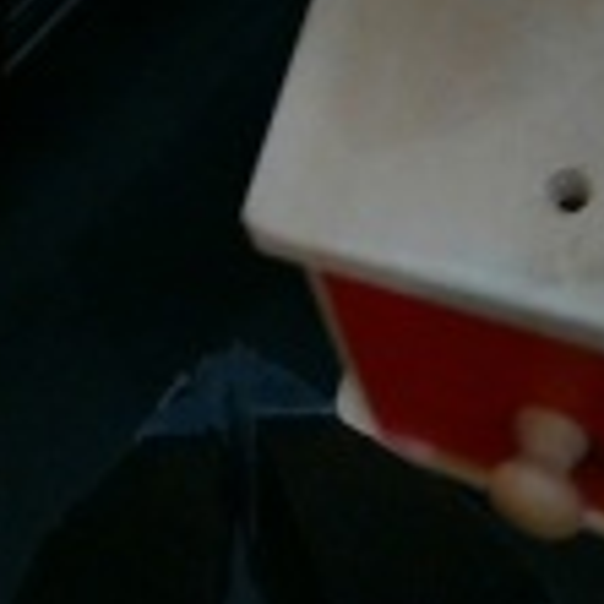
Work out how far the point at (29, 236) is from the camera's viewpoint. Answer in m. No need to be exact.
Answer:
0.36 m
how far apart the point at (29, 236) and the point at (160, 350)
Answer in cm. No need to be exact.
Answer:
8 cm
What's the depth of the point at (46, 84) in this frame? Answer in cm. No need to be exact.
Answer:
39 cm
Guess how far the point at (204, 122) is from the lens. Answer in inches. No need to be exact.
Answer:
14 in
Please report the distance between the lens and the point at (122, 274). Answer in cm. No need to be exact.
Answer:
34 cm
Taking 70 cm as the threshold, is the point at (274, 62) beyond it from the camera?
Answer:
No
